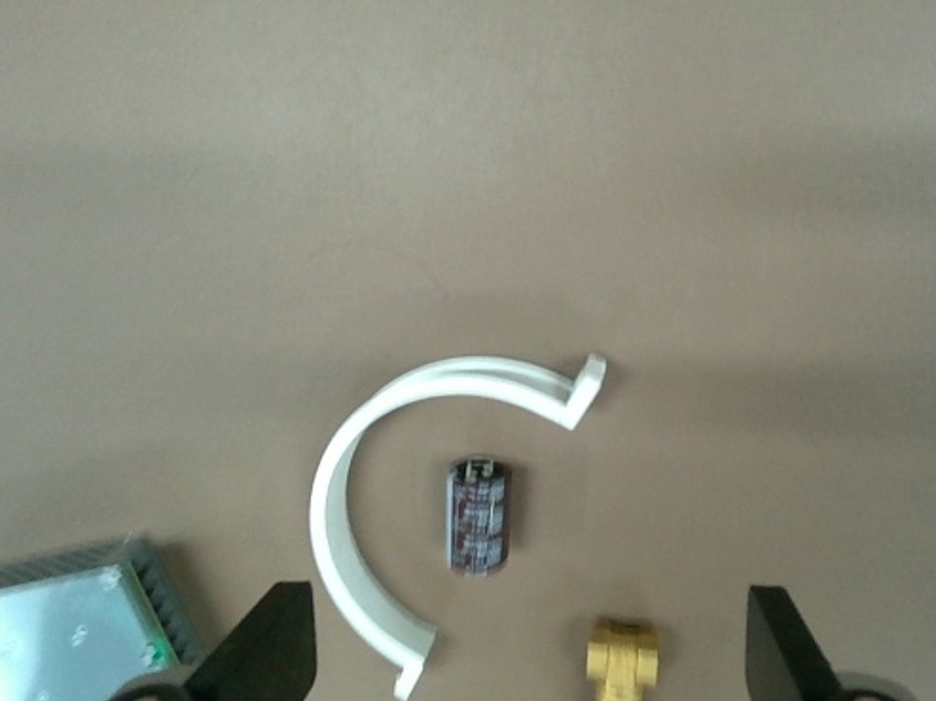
With respect to the fingertips, the dark cylindrical capacitor shows up on the left side of the frame.
Along the image's vertical axis, the white curved clip is displaced from the dark cylindrical capacitor in this direction: up.
